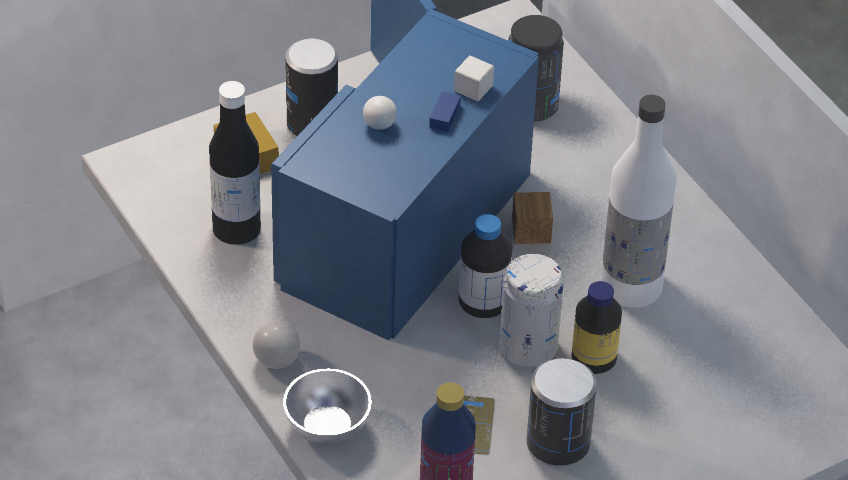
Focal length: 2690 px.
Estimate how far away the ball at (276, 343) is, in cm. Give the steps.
Physical size ≈ 5.5 cm
Opposite edges: (259, 361), (292, 328)
Apparent size = √((292 - 259)² + (361 - 328)²) = 47 px
Distance from the camera = focal length × physical size / apparent size = 2690 × 5.5 / 47 = 314.8 cm
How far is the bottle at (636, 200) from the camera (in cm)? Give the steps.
Physical size ≈ 7.4 cm
Opposite edges: (609, 197), (672, 205)
Apparent size = √((672 - 609)² + (205 - 197)²) = 64 px
Distance from the camera = focal length × physical size / apparent size = 2690 × 7.4 / 64 = 311.0 cm
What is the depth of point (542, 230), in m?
3.32
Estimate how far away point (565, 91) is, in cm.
353.3
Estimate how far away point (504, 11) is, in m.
3.64
